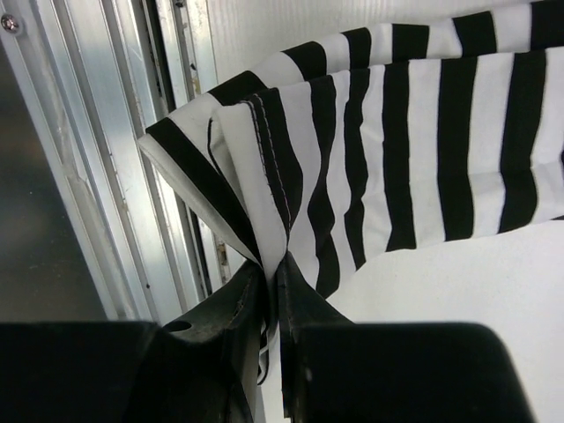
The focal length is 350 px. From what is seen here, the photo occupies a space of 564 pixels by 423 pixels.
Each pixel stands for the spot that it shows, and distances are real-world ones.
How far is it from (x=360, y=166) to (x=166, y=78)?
0.445ft

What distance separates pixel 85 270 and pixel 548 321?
389mm

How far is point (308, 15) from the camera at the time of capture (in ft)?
0.65

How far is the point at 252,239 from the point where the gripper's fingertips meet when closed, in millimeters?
19

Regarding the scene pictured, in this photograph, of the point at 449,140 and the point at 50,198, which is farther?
the point at 50,198

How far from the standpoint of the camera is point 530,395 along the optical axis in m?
0.32

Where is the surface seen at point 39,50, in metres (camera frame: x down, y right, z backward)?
(-0.103, -0.154, -0.216)

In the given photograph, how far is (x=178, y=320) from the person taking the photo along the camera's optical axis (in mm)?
78

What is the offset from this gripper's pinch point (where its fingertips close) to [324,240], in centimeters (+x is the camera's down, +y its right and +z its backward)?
(-0.3, 3.1, -7.4)

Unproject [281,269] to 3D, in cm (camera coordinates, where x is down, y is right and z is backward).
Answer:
(1.9, -0.1, -11.9)

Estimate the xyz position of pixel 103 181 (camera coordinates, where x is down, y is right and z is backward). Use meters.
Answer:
(-0.024, -0.133, -0.256)

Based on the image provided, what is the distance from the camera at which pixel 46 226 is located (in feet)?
0.91

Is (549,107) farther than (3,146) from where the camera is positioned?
No

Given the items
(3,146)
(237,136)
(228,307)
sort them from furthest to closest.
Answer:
(3,146)
(237,136)
(228,307)

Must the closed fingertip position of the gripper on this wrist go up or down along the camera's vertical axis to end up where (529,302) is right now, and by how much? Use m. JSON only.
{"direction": "down", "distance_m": 0.052}

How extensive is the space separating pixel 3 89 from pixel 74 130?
5.1 centimetres

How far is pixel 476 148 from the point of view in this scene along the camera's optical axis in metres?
0.22

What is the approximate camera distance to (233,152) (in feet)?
0.41

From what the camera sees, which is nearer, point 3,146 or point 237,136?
point 237,136

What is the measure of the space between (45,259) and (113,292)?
62mm

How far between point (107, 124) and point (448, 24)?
0.22m

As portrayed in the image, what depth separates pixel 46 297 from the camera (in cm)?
31.4

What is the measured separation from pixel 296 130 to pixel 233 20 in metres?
0.09

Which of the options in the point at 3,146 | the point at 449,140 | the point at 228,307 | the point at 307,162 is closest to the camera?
the point at 228,307

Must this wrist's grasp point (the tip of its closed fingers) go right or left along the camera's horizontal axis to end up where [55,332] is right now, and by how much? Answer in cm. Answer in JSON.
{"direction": "left", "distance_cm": 1.7}

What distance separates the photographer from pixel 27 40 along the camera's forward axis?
21.4 centimetres

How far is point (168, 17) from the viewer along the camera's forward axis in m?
0.20
